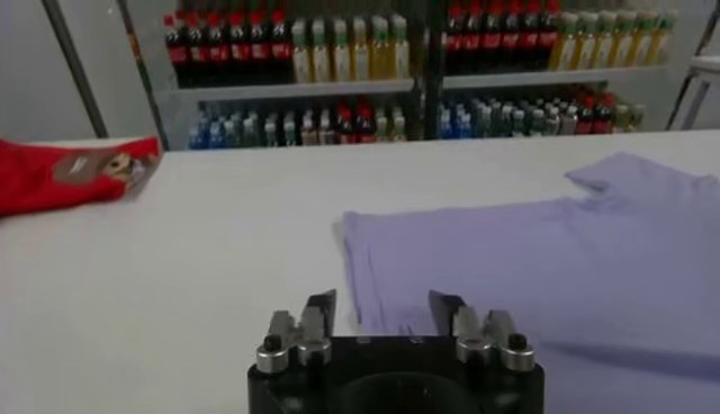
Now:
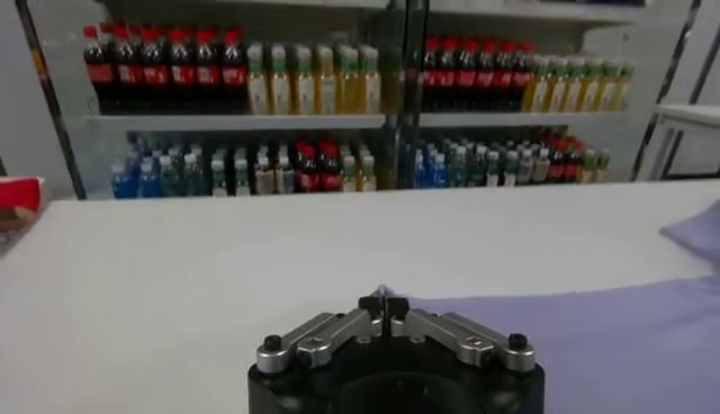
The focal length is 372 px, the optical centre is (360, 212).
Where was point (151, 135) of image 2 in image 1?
[217, 104]
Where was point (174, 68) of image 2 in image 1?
[233, 46]
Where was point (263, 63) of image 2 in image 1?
[306, 38]
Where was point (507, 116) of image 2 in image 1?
[533, 75]
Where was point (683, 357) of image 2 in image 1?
[528, 237]
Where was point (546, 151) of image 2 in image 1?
[574, 108]
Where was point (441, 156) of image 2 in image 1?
[467, 116]
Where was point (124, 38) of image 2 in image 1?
[194, 24]
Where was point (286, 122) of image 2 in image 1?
[326, 88]
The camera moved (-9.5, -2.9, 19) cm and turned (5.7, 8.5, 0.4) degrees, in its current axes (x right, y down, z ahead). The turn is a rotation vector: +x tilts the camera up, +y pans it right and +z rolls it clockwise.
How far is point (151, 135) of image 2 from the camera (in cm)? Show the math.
Same point in image 1: (217, 104)
Lens distortion: small
Without the rotation = (217, 104) rotated by (-5.7, -8.5, -0.4) degrees = (153, 138)
Disparity in y = 138 − 135 = 3 px, too small to triangulate
Depth ≈ 134.9 cm
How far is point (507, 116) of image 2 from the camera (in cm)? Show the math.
Same point in image 1: (533, 75)
Lens distortion: small
Without the rotation = (533, 75) rotated by (-5.7, -8.5, -0.4) degrees = (465, 121)
Disparity in x = 465 − 507 = -42 px
Pixels from centre = 465 − 360 = 105 px
Depth = (focal length × move right − pixels from centre × move ahead) ÷ disparity = (372 × (-9.5) − 105 × 19) ÷ (-42) = (-3534 − 1995) ÷ (-42) = -5529 ÷ (-42) = 131.6 cm
